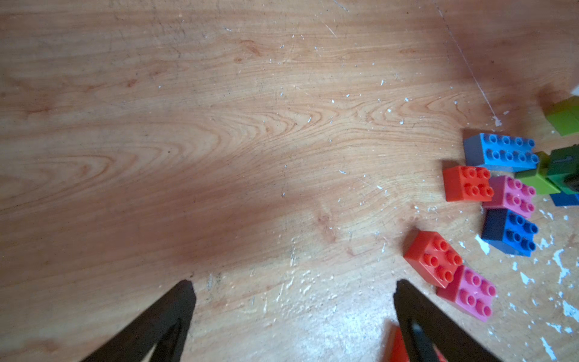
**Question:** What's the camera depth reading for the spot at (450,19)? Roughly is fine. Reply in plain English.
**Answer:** Around 26 centimetres.

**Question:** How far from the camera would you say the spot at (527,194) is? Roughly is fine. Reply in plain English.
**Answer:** Depth: 20 centimetres.

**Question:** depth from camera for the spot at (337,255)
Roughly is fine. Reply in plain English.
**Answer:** 18 centimetres.

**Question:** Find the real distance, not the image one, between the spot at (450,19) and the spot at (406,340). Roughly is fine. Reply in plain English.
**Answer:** approx 35 centimetres

